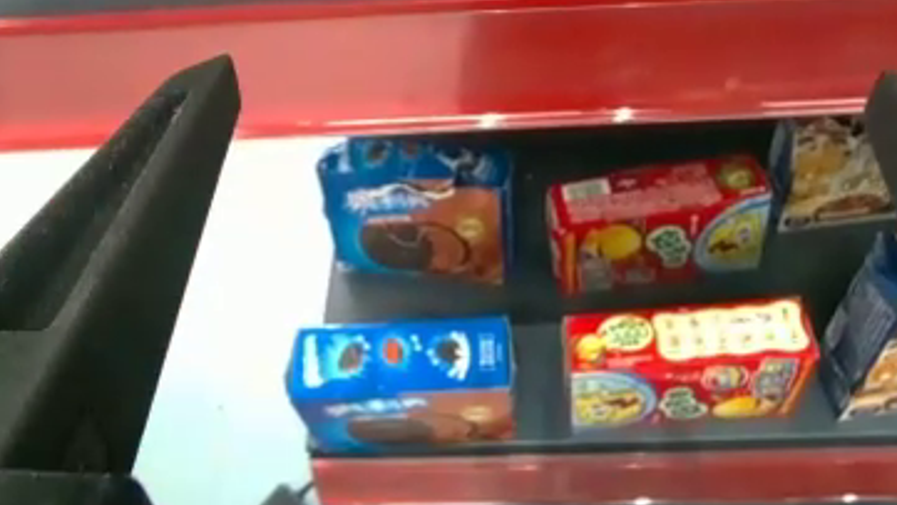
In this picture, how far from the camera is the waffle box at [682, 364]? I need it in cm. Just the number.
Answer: 46.4
